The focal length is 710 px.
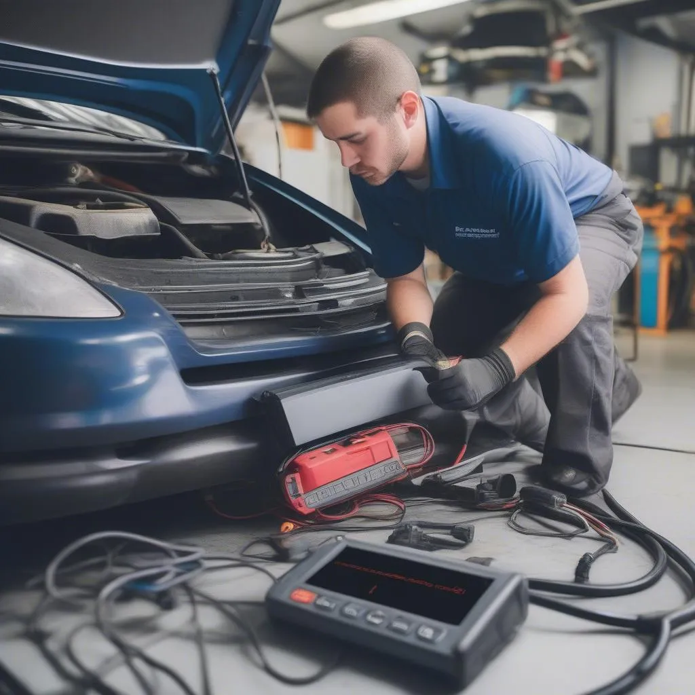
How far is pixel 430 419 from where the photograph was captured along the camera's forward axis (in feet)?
5.24

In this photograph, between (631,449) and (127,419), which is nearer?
(127,419)

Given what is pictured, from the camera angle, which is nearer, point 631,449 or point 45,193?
point 45,193

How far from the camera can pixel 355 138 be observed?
1.42 metres

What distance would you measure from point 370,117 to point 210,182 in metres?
0.74

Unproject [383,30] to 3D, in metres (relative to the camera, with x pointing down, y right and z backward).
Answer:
(-3.22, 0.36, -7.21)

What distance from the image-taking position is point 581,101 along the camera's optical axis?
7.09 meters

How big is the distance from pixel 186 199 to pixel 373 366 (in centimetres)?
68

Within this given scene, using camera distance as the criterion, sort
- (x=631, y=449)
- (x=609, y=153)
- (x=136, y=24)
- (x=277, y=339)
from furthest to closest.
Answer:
(x=609, y=153) → (x=631, y=449) → (x=136, y=24) → (x=277, y=339)

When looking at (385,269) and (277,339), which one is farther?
(385,269)

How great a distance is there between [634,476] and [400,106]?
1063 millimetres

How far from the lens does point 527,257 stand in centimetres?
148

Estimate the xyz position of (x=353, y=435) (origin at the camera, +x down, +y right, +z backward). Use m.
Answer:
(0.18, 0.01, -1.45)

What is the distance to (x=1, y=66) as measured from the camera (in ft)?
5.08

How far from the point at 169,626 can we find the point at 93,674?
0.56ft

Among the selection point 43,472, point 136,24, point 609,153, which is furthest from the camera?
point 609,153

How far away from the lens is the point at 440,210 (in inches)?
63.6

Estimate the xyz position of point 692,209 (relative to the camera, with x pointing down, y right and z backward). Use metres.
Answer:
(-1.00, 2.50, -5.14)

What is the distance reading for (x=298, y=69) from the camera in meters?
7.61

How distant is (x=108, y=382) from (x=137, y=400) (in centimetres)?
5

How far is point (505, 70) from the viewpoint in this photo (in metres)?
6.65

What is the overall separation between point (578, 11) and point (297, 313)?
19.6 ft

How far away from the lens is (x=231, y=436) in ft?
4.27
